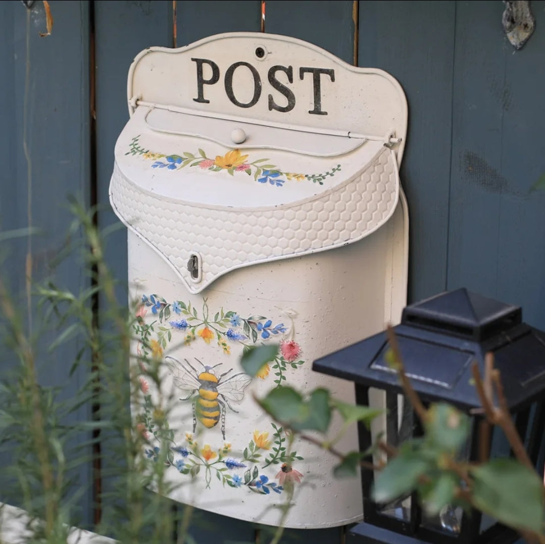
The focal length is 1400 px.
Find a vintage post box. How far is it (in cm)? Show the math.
Location: (259, 254)
Edges: (255, 521), (259, 36)
Span in pixels = √((259 - 255)² + (521 - 36)²) = 485 px
Actual span ≈ 38.1 cm
Depth = focal length · actual span / span in pixels = 1400 · 38.1 / 485 = 110.0 cm
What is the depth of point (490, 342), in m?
0.913
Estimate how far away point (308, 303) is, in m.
1.079
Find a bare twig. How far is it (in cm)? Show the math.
Location: (502, 410)
Edges: (476, 363), (532, 470)
Span in pixels = √((532 - 476)² + (470 - 363)²) = 121 px
Actual span ≈ 6.3 cm
Depth = focal length · actual span / span in pixels = 1400 · 6.3 / 121 = 72.9 cm
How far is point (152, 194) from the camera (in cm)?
109.1
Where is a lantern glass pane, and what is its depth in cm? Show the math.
Location: (394, 438)
Edges: (388, 392), (397, 518)
Span in pixels = √((397 - 388)² + (518 - 392)²) = 126 px
Actual span ≈ 8.7 cm
Depth = focal length · actual span / span in pixels = 1400 · 8.7 / 126 = 96.7 cm
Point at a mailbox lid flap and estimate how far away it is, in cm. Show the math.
Location: (264, 167)
Edges: (114, 170), (404, 135)
Span in pixels = √((404 - 114)² + (170 - 135)²) = 292 px
Actual span ≈ 22.7 cm
Depth = focal length · actual span / span in pixels = 1400 · 22.7 / 292 = 108.8 cm
